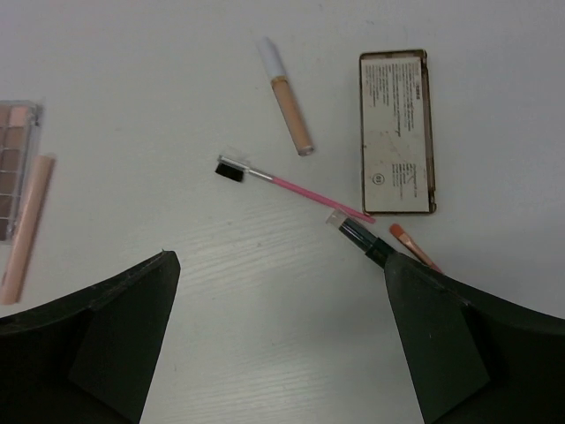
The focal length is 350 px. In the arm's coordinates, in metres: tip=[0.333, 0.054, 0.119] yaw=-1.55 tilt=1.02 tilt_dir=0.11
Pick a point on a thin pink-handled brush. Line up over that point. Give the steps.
Thin pink-handled brush: at (300, 190)
Going straight down, the gripper lands at: (303, 262)
Error right in the picture: about -0.001 m
Error up in the picture: about 0.054 m
Picture right, in the arm's axes = (cos(yaw), sin(yaw)) = (cos(-1.55), sin(-1.55)) = (0.021, -1.000)
Picture up, in the arm's axes = (-sin(yaw), cos(yaw)) = (1.000, 0.021)
Move = error right * picture right + error up * picture up = -0.001 * (0.021, -1.000) + 0.054 * (1.000, 0.021) = (0.054, 0.002) m
New position = tip + move = (0.333, 0.054) + (0.054, 0.002) = (0.387, 0.056) m
Distance to move = sqrt(0.054^2 + 0.002^2) = 0.054 m
Lined up to begin with (within 0.02 m)? 0.054 >= 0.02, so no
